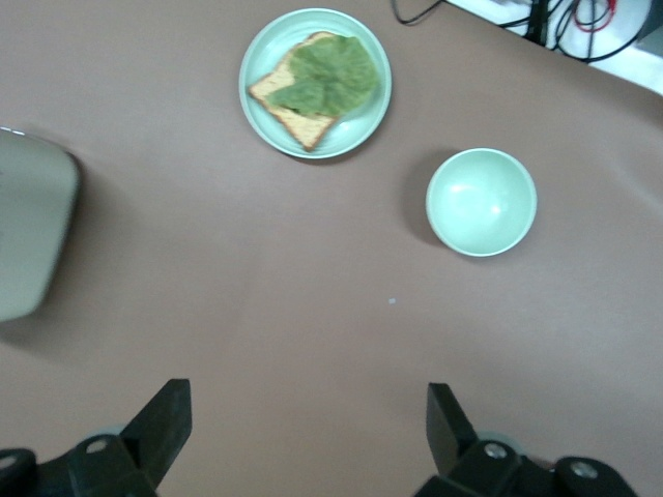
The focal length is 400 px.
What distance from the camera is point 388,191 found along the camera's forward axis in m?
0.555

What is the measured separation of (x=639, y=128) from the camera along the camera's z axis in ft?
1.781

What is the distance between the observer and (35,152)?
1.601 feet

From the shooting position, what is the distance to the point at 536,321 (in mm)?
555

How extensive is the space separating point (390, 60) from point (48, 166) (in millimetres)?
466

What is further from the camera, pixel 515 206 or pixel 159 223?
pixel 159 223

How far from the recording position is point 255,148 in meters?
0.558

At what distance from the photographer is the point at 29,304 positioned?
21.30 inches

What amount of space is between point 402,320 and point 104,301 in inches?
16.76

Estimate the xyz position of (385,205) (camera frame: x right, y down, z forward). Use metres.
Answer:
(0.071, -0.066, 0.556)

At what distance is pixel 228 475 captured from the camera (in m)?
0.574

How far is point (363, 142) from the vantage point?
55.3 centimetres

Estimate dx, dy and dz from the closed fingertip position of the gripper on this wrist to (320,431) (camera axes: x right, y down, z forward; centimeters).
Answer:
(-1.0, 19.1, 40.4)

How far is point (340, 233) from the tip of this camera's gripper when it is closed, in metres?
0.405

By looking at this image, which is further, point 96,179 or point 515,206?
point 96,179

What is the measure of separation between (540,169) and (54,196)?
2.123 ft

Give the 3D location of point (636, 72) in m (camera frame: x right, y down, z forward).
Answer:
(0.407, -0.243, 0.537)

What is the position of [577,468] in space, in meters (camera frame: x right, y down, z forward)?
(0.060, 0.053, 0.098)

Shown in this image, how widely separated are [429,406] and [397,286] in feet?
1.362

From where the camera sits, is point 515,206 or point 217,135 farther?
point 217,135

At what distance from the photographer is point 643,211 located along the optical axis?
54.6 cm

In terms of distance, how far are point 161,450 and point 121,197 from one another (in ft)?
1.716

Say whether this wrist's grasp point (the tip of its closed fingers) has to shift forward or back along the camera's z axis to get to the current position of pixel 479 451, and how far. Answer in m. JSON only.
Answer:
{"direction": "back", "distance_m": 0.057}

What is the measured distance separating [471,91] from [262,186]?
0.316m

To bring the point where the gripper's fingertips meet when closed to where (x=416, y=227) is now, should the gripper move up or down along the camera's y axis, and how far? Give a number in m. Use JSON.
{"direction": "up", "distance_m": 0.098}
